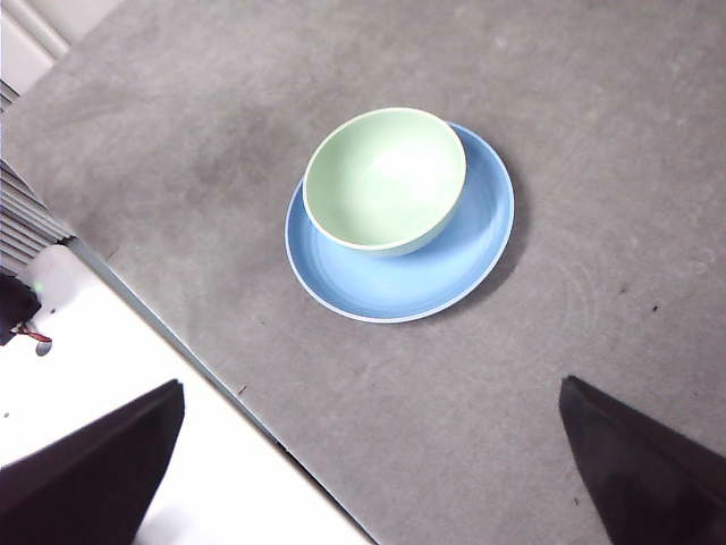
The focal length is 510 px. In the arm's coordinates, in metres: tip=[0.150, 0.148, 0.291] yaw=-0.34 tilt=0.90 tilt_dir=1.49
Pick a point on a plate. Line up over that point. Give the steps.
Plate: pixel (454, 261)
Where the gripper would land: (488, 495)
Error right in the image ~ -0.009 m
Error up in the image ~ 0.175 m
Image right, in the arm's axes = (cos(yaw), sin(yaw)) = (cos(-0.34), sin(-0.34)) = (0.943, -0.333)
Image up, in the arm's axes = (-sin(yaw), cos(yaw)) = (0.333, 0.943)
Move = error right * image right + error up * image up = -0.009 * (0.943, -0.333) + 0.175 * (0.333, 0.943) = (0.050, 0.168) m
Target = tip + move = (0.150, 0.148) + (0.050, 0.168) = (0.200, 0.316) m
Length of the move = sqrt(0.050**2 + 0.168**2) = 0.175 m
Already lined up (within 0.02 m)? 0.175 >= 0.02, so no
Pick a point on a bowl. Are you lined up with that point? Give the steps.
Bowl: pixel (386, 175)
Where the gripper would land: (488, 495)
Error right in the image ~ -0.063 m
Error up in the image ~ 0.265 m
Image right, in the arm's axes = (cos(yaw), sin(yaw)) = (cos(-0.34), sin(-0.34)) = (0.943, -0.333)
Image up, in the arm's axes = (-sin(yaw), cos(yaw)) = (0.333, 0.943)
Move = error right * image right + error up * image up = -0.063 * (0.943, -0.333) + 0.265 * (0.333, 0.943) = (0.029, 0.271) m
Target = tip + move = (0.150, 0.148) + (0.029, 0.271) = (0.179, 0.419) m
Length of the move = sqrt(0.029**2 + 0.271**2) = 0.273 m
Lined up (within 0.02 m)? 0.273 >= 0.02, so no
